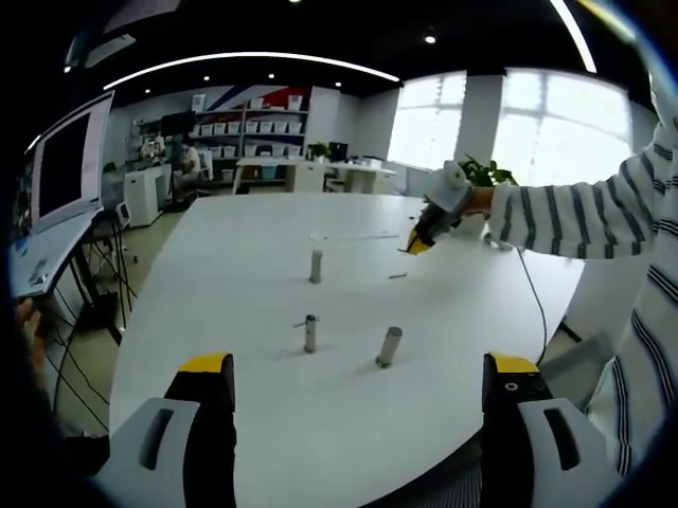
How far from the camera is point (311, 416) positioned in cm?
20.7

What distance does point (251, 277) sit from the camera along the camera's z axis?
42.4 cm

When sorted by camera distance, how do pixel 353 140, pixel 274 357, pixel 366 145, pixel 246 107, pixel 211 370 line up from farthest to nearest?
1. pixel 353 140
2. pixel 366 145
3. pixel 246 107
4. pixel 274 357
5. pixel 211 370

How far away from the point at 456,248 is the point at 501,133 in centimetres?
239.2

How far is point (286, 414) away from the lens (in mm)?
202

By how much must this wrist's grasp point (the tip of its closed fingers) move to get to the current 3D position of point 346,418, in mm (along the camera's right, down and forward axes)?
(-13, 127, 96)

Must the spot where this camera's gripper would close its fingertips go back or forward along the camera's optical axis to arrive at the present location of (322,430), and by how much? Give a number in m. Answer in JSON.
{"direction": "forward", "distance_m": 0.078}

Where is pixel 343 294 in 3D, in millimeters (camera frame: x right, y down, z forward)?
(-21, 69, 425)

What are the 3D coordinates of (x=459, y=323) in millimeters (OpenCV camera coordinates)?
(203, 126, 390)

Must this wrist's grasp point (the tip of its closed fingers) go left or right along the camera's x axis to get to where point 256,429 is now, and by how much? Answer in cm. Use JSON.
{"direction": "left", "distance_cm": 11.2}

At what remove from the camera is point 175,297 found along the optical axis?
0.316 m

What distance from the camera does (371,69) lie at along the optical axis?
114.58 inches

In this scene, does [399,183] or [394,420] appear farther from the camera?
[399,183]

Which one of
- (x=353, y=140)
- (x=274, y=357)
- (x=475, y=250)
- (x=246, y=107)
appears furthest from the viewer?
(x=353, y=140)

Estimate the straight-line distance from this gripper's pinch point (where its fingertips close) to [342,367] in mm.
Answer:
187

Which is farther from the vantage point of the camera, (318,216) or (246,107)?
(246,107)

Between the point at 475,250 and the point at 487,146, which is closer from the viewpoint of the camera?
the point at 475,250

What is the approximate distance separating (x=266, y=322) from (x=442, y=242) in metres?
0.656

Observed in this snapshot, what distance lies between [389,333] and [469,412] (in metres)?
0.167

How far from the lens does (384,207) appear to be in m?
1.079

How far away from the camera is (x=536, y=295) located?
0.515 metres

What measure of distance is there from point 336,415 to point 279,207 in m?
0.799

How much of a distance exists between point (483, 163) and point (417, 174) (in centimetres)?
129.5

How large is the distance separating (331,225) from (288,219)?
15.1cm

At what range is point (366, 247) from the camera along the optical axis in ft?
2.069

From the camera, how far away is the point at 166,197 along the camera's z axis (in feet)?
8.554

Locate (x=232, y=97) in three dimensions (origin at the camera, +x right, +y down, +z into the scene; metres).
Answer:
(-2.853, -3.744, 3.630)
